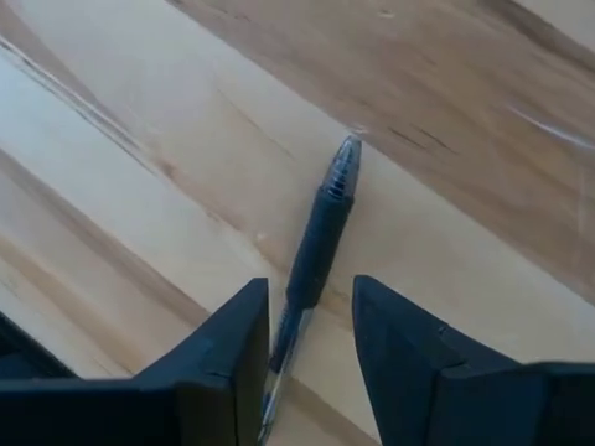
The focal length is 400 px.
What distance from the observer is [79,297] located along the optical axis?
0.594 feet

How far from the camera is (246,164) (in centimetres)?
12.6

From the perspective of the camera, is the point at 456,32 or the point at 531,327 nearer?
the point at 456,32

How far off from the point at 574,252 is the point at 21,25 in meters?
0.184

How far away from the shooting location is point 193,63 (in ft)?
0.388

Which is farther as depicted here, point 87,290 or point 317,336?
point 87,290

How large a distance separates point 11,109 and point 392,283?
0.156m

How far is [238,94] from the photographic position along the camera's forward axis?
0.117 m

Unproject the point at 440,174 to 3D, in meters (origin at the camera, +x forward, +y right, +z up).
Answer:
(0.108, 0.037, 0.013)

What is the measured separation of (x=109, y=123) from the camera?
13.7 centimetres

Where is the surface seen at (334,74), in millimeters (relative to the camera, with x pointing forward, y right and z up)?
(107, 9, 39)

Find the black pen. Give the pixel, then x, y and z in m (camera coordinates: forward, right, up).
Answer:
[315,253], at (0.123, 0.005, -0.009)

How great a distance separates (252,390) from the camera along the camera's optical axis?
2.82 inches

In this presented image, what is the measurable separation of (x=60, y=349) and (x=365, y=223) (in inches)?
7.13

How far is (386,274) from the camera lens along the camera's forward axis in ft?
0.408

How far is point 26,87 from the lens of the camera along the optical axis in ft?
0.470

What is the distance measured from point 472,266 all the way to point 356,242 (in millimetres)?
33

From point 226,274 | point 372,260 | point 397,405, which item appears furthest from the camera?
point 226,274
